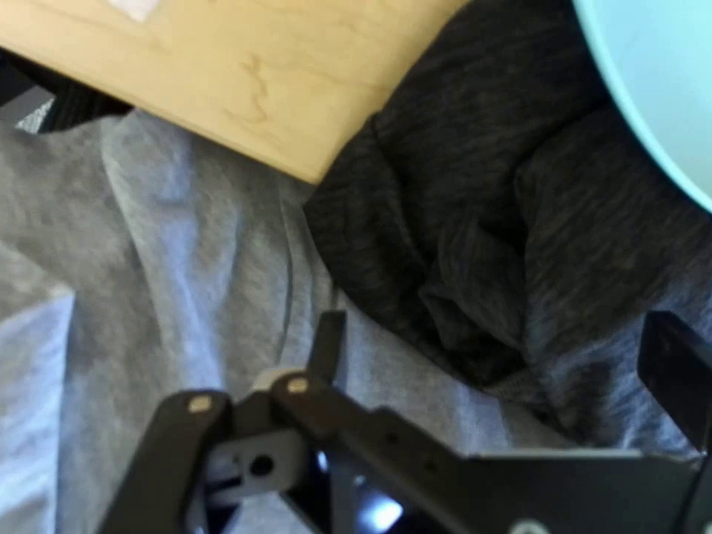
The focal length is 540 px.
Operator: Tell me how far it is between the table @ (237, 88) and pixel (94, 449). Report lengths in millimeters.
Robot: roughly 116 mm
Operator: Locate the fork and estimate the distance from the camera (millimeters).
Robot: I can't spot any fork.
